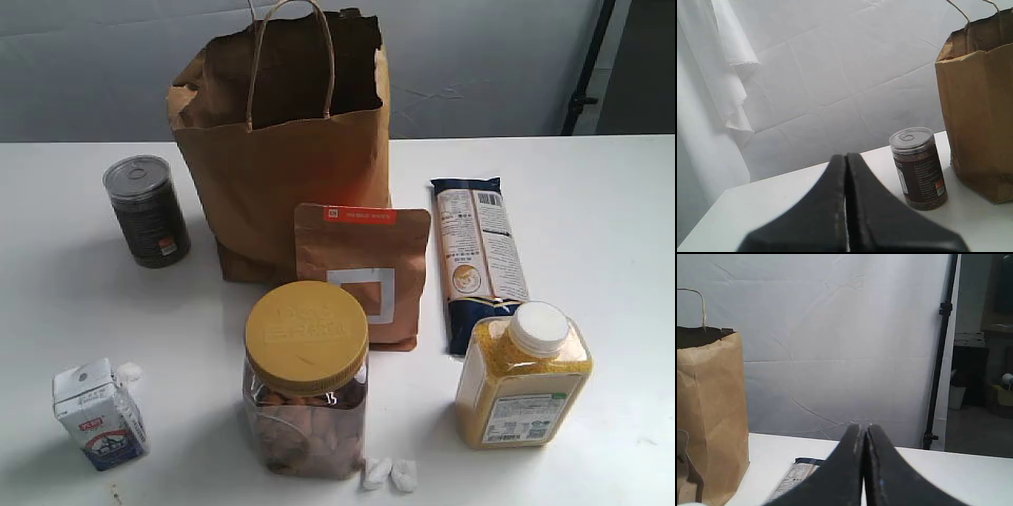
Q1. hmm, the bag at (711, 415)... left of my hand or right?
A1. left

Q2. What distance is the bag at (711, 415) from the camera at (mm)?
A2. 412 mm

